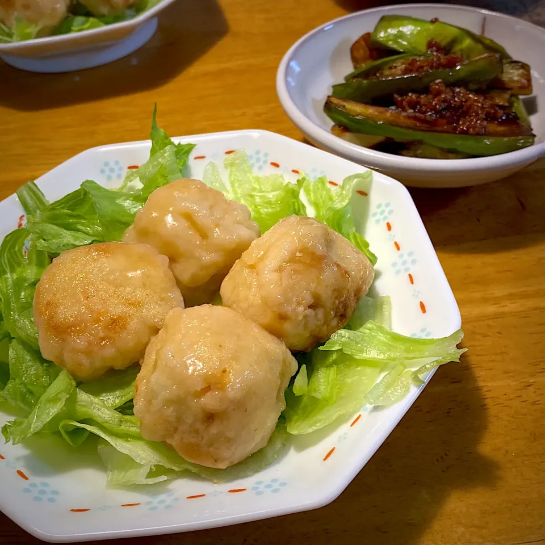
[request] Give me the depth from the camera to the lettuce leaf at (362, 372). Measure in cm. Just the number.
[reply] 25.0
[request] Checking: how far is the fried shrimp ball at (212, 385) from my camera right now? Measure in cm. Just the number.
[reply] 22.5
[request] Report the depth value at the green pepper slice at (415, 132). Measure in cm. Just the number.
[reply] 32.8
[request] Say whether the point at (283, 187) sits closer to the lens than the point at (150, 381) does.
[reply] No.
